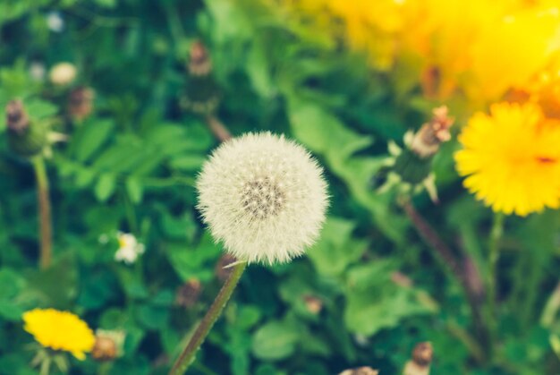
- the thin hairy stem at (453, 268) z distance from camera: 41.9 cm
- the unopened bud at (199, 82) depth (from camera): 44.7 cm
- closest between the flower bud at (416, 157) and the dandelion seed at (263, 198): The dandelion seed
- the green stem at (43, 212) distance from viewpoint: 41.5 cm
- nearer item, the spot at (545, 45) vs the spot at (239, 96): The spot at (545, 45)
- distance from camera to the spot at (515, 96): 41.6 cm
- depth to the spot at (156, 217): 43.6 cm
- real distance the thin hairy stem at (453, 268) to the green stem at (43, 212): 17.1 cm
